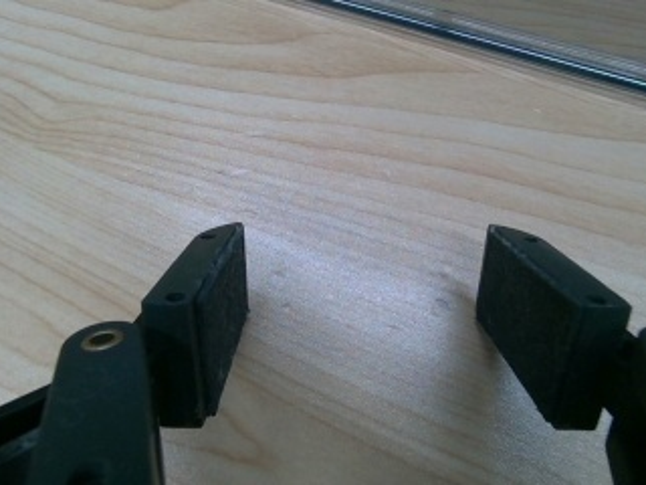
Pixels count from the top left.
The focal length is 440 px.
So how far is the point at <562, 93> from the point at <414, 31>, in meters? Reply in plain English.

Straight-line distance, the point at <562, 93> to the point at <414, 31>: 0.055 m.

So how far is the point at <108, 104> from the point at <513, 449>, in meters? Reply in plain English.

Straight-line distance, the point at <108, 104> to the point at <513, 449>: 0.149 m.

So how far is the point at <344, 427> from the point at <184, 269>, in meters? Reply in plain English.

Straight-line distance, the point at <344, 427> to the point at <184, 269>: 0.050 m.

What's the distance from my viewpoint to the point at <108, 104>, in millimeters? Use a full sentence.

From the viewpoint of this photo, the point at <108, 104> is 141 mm away.

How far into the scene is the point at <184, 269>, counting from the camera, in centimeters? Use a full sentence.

The point at <184, 269> is at a depth of 7.0 cm.

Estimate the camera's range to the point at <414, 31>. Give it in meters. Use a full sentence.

Relative to the camera, the point at <414, 31> sits at a depth of 0.157 m.

